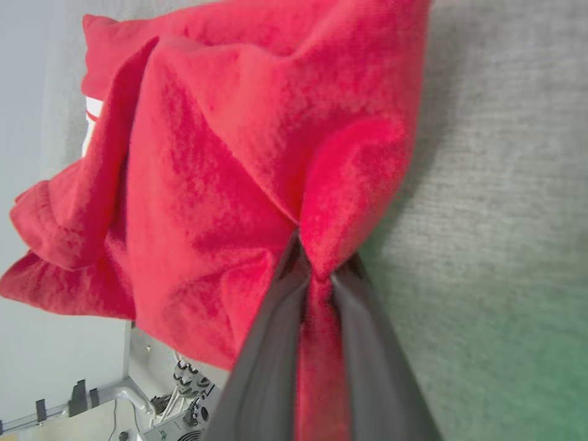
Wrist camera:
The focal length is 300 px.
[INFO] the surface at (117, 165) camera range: 6 inches
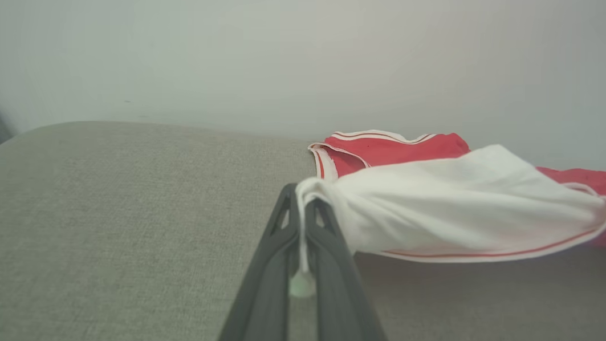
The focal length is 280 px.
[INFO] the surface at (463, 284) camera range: 9 inches
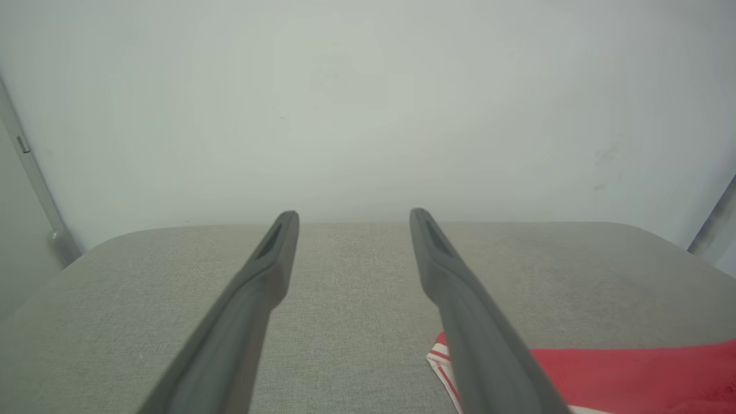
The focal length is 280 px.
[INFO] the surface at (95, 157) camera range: 24 inches
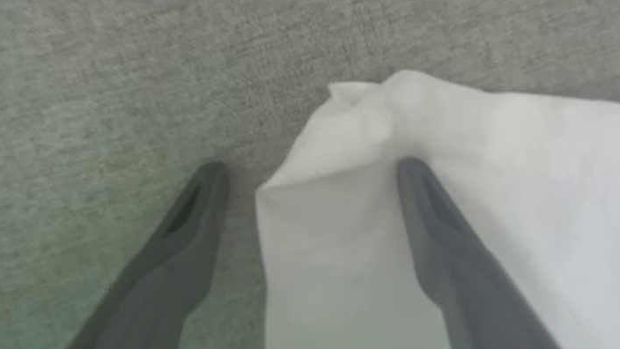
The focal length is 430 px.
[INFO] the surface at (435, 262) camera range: 3 inches
